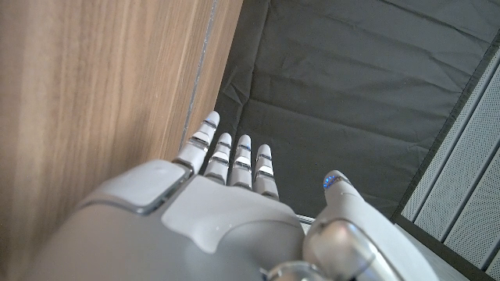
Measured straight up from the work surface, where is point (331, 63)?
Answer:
0.332 m
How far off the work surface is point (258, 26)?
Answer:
0.066 m
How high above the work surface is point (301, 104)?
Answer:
0.287 m
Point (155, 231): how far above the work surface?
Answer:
0.095 m
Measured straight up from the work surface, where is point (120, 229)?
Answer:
0.086 m
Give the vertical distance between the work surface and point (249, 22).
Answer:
0.033 m
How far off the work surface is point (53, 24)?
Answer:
0.000 m
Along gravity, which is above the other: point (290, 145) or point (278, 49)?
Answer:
point (290, 145)
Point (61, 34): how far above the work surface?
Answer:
0.000 m
